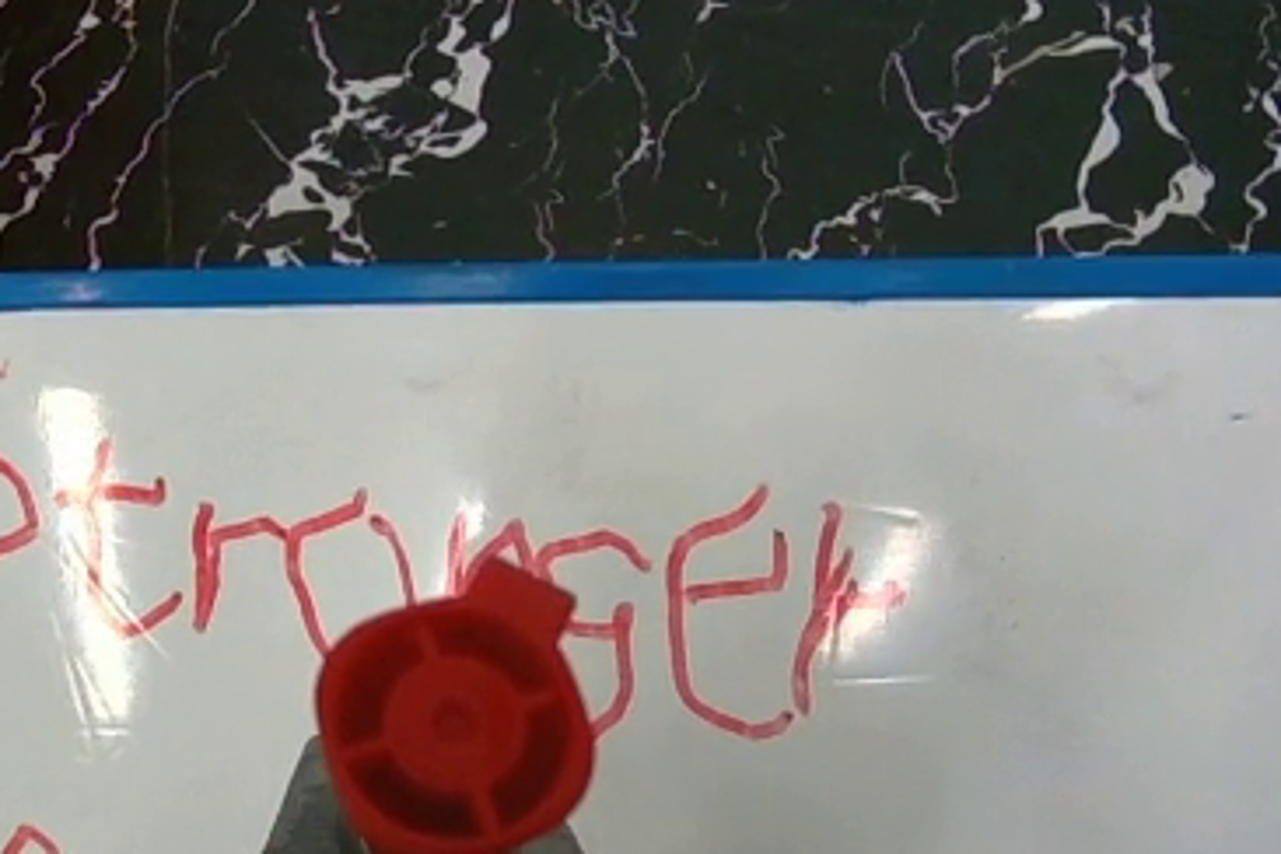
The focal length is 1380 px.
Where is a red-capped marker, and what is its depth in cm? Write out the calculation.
Position in the image: (456, 733)
Edge pixels: (410, 608), (527, 843)
Span in pixels = sqrt((527 - 410)^2 + (843 - 608)^2) = 263 px
Real span: about 1.6 cm
Depth = focal length * real span / span in pixels = 1380 * 1.6 / 263 = 8.4 cm
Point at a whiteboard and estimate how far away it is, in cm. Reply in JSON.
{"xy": [1062, 645], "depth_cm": 20.1}
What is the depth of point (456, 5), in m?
0.46
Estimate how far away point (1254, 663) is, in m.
0.20
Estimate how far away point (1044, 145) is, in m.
0.41
